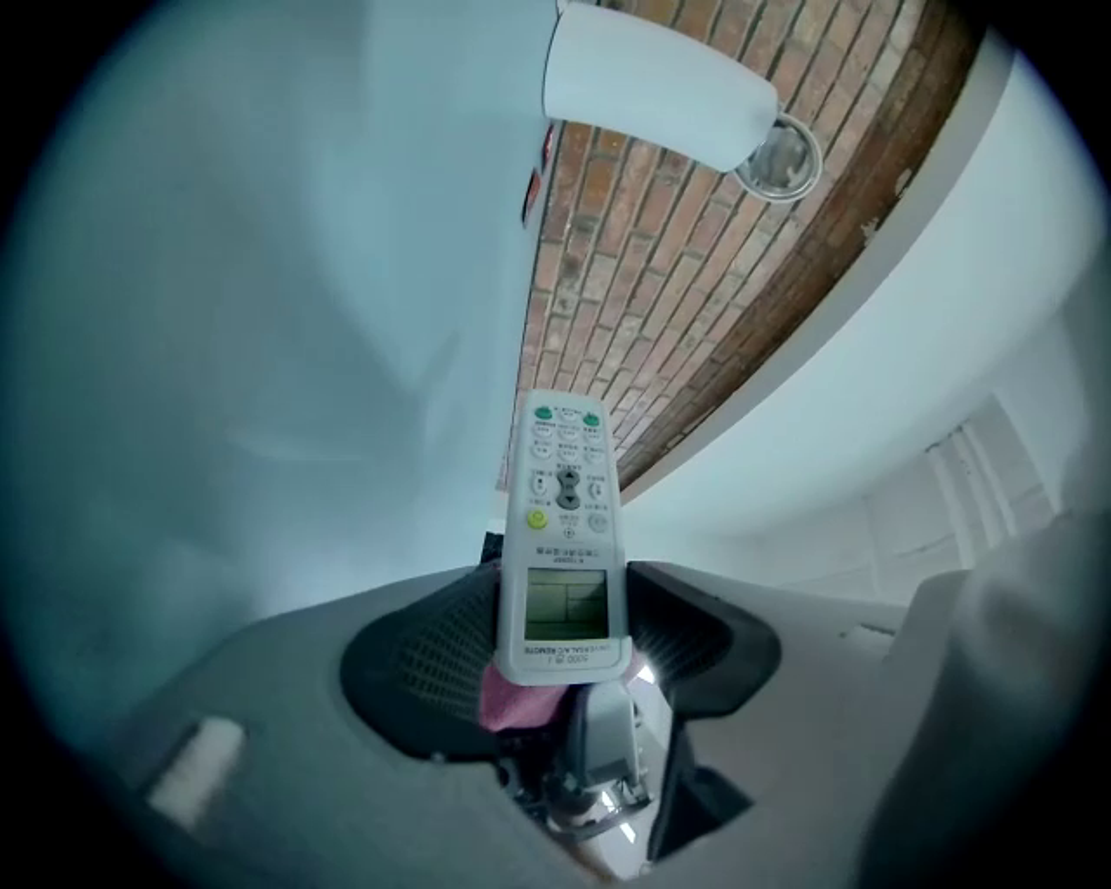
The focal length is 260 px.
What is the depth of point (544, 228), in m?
0.446
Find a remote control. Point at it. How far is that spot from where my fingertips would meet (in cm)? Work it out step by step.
Where the fingertips would meet: pixel (579, 557), depth ≈ 11.0 cm
Remote control: pixel (559, 537), depth ≈ 9.4 cm
Forward = object depth - fingertip depth = 9.4 - 11.0 = -1.6 cm
Right of the fingertips ≈ -0.8 cm
Down from the fingertips ≈ -1.6 cm
Straight-line distance = √(forward² + right² + down²) = √((-1.6)² + (-0.8)² + (-1.6)²) = 2.4 cm
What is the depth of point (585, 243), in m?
0.468
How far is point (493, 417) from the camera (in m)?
0.519
